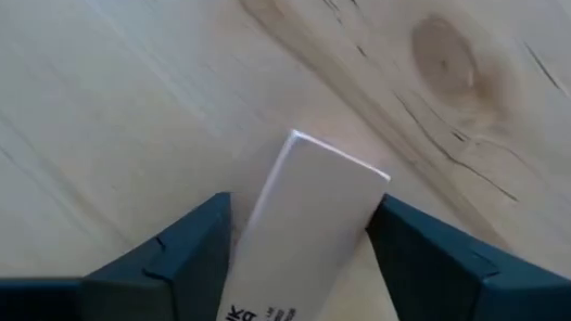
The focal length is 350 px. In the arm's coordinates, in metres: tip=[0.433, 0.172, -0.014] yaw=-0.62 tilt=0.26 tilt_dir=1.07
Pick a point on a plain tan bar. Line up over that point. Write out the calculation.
Plain tan bar: pixel (302, 234)
Spot straight below the gripper: (307, 206)
Offset right in the image ~ -0.003 m
Offset up in the image ~ -0.003 m
Image right, in the arm's axes = (cos(yaw), sin(yaw)) = (cos(-0.62), sin(-0.62)) = (0.814, -0.581)
Image up, in the arm's axes = (-sin(yaw), cos(yaw)) = (0.581, 0.814)
Move = offset right * image right + offset up * image up = -0.003 * (0.814, -0.581) + (-0.003) * (0.581, 0.814) = (-0.004, -0.001) m
Goal = tip + move = (0.433, 0.172) + (-0.004, -0.001) = (0.429, 0.171) m
Length of the move = sqrt((-0.004)**2 + (-0.001)**2) = 0.004 m
Lined up before the move (within 0.02 m)? 0.004 < 0.02, so yes
